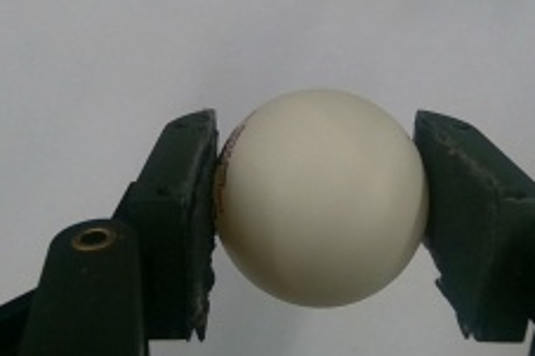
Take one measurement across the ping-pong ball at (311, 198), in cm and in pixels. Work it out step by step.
True size: about 3.7 cm
Endpoints: (215, 198), (427, 198)
Size in the image = 427 - 215 = 212 px
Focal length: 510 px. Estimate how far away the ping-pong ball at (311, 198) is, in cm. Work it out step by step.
Distance = focal length * true size / size in the image = 510 * 3.7 / 212 = 8.9 cm
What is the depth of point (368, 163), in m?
0.09
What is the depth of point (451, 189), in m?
0.09
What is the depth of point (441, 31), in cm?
30.7
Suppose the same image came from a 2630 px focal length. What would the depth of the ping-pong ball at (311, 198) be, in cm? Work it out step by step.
Distance = focal length * true size / size in the image = 2630 * 3.7 / 212 = 45.9 cm
